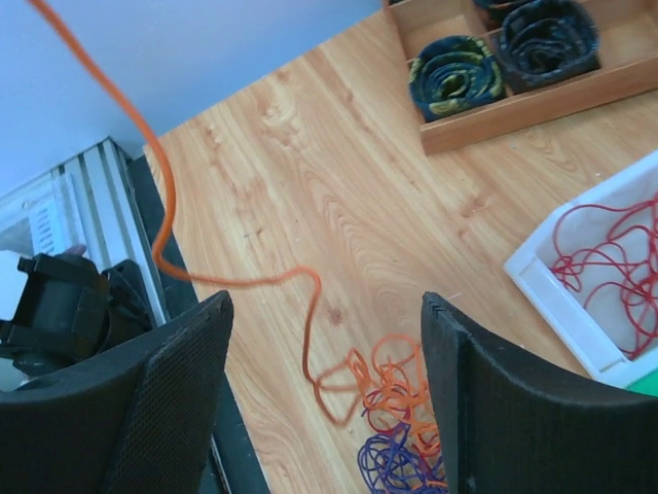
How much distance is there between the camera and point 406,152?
18.61 inches

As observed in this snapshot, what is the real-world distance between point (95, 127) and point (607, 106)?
61.3cm

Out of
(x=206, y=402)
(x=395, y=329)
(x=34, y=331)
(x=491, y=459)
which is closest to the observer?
(x=491, y=459)

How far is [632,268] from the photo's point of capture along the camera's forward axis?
0.347m

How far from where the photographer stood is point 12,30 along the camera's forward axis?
18.60 inches

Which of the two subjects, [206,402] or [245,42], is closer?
[206,402]

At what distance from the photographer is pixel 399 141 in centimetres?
48.1

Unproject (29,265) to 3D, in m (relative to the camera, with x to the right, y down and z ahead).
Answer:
(-0.213, 0.013, 0.321)

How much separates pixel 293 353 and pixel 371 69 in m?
0.354

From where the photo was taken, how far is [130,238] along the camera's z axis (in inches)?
20.49

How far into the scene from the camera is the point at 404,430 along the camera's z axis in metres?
0.351

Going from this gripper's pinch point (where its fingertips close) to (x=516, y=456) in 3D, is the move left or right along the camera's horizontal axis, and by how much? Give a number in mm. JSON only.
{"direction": "right", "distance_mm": 29}

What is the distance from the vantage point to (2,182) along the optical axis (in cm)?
59.6

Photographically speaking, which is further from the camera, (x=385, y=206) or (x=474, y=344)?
(x=385, y=206)

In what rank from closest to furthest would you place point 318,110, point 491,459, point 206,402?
1. point 491,459
2. point 206,402
3. point 318,110

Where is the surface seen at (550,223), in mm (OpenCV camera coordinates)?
(165, -17, 321)

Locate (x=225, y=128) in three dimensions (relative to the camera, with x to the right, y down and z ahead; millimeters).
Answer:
(-130, -150, 562)

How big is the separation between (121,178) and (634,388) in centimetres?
58.2

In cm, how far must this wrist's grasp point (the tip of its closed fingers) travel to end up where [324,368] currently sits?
25.9

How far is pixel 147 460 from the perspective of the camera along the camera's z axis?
0.085m

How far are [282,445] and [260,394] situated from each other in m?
0.048

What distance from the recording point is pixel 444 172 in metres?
0.450

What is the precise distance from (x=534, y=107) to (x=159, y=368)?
0.427 meters

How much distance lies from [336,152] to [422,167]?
99mm

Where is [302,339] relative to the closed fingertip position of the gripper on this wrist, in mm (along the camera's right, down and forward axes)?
(-23, 66, 261)

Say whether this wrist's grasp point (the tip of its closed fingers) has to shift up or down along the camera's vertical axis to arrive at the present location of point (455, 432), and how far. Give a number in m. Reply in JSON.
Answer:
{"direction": "down", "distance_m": 0.024}

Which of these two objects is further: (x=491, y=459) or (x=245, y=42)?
(x=245, y=42)
